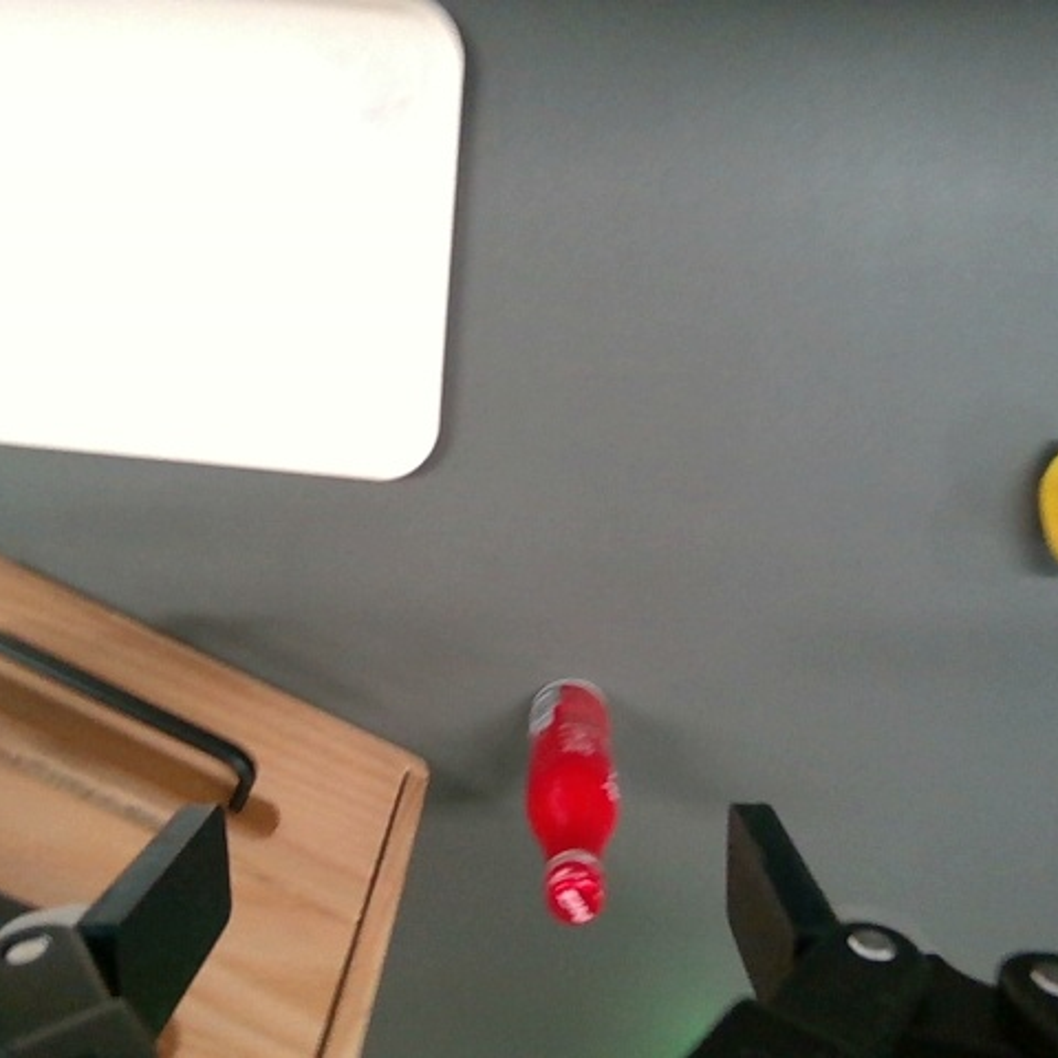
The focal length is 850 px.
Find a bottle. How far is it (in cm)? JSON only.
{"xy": [571, 787], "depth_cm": 46.2}
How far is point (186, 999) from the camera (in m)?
0.347
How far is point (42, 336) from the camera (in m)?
0.511
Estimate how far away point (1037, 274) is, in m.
0.490
